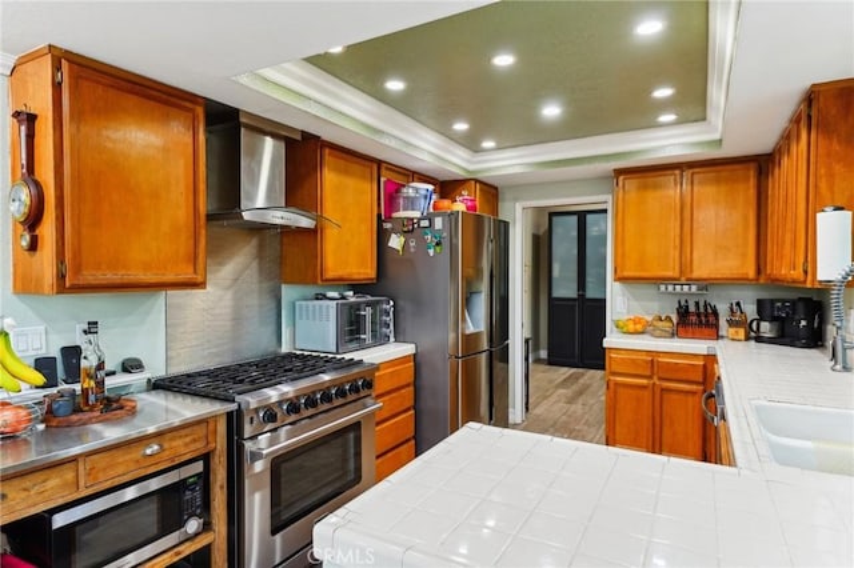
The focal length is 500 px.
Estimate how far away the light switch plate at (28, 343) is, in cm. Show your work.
Endpoints: (11, 341), (46, 341)
Physical span ≈ 14.0 cm
Apparent span = 46 − 11 = 35 px
Depth = focal length × physical span ÷ apparent span = 500 × 14.0 ÷ 35 = 200.0 cm
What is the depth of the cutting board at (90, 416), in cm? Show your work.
Endpoints: (45, 425), (137, 404)
Physical span ≈ 33.6 cm
Apparent span = √((137 − 45)² + (425 − 404)²) = 94 px
Depth = focal length × physical span ÷ apparent span = 500 × 33.6 ÷ 94 = 178.7 cm
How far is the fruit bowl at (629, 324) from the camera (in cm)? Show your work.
Endpoints: (614, 325), (648, 325)
Physical span ≈ 27.0 cm
Apparent span = 648 − 614 = 34 px
Depth = focal length × physical span ÷ apparent span = 500 × 27.0 ÷ 34 = 397.1 cm
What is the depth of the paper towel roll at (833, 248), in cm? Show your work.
Endpoints: (834, 206), (833, 282)
Physical span ≈ 30.1 cm
Apparent span = √((834 − 833)² + (282 − 206)²) = 76 px
Depth = focal length × physical span ÷ apparent span = 500 × 30.1 ÷ 76 = 198.0 cm
